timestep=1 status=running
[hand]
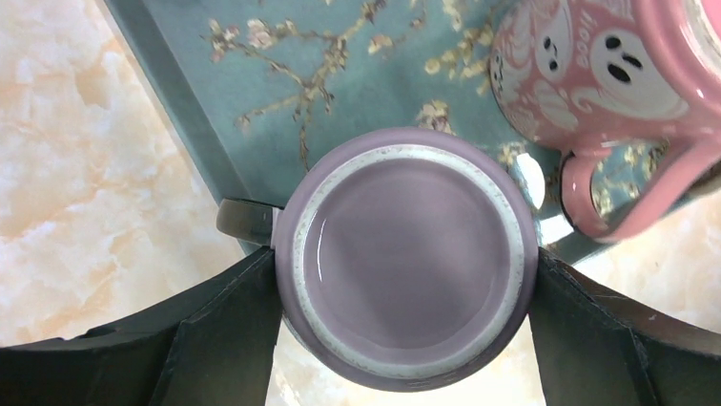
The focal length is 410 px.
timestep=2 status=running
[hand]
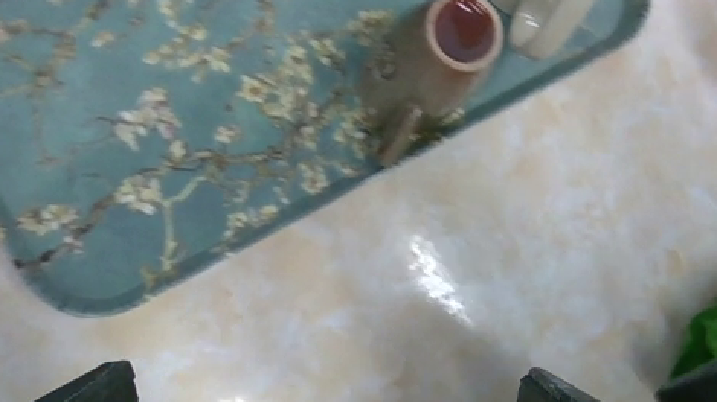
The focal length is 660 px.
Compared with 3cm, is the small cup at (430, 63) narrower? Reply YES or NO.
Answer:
NO
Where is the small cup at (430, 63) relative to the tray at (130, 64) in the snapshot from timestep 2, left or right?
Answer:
right
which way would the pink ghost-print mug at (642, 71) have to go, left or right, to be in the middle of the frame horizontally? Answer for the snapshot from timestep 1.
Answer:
left
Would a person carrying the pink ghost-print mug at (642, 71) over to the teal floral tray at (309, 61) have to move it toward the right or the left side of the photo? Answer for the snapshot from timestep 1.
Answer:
left
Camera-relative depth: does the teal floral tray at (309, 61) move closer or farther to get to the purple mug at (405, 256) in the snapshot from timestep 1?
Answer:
closer
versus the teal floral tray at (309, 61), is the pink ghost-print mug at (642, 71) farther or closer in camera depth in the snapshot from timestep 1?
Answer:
closer
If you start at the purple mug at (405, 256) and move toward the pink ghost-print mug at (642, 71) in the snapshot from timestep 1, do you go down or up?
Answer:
up
